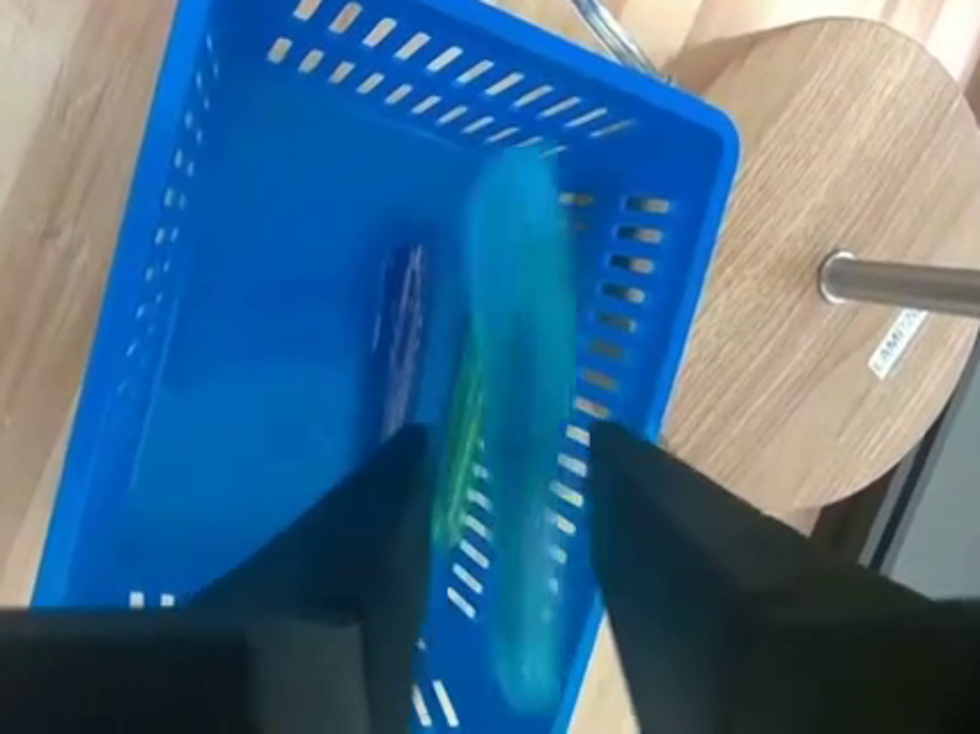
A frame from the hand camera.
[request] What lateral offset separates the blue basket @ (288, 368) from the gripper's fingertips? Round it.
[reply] left by 5 centimetres
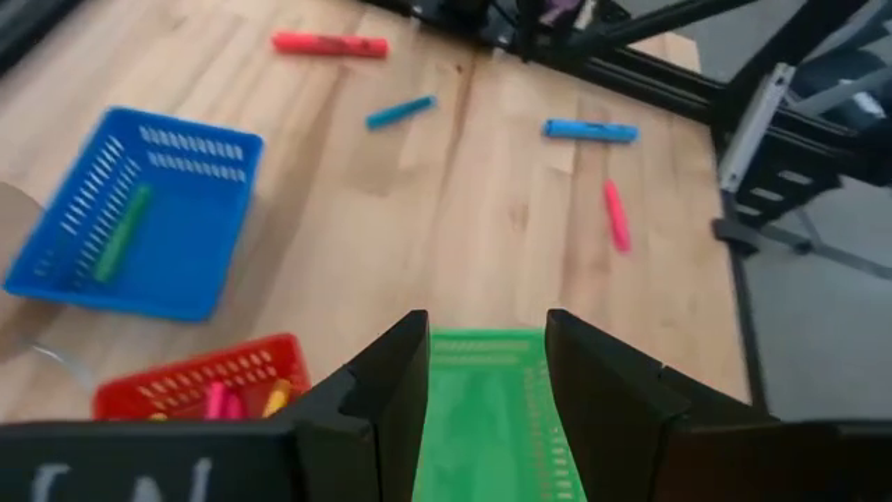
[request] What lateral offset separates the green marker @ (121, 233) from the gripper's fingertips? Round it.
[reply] left by 26 centimetres
